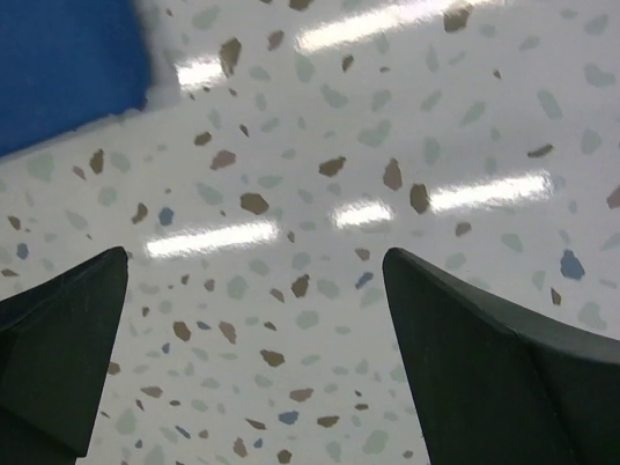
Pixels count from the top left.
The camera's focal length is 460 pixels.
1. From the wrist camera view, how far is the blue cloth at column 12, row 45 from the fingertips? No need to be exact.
24 cm.
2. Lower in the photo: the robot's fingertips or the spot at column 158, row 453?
The spot at column 158, row 453.
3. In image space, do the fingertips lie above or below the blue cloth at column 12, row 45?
Below.
